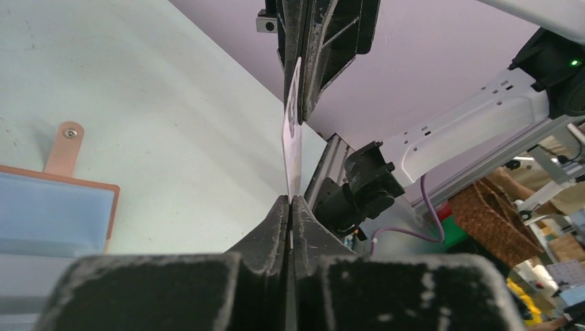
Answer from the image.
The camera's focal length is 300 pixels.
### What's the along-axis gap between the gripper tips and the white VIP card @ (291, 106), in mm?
In the pointing direction, the distance still to close between the jaws and the white VIP card @ (291, 106) is 27 millimetres.

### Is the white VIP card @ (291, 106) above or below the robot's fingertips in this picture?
The white VIP card @ (291, 106) appears above the robot's fingertips in the picture.

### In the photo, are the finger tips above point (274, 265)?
Yes.

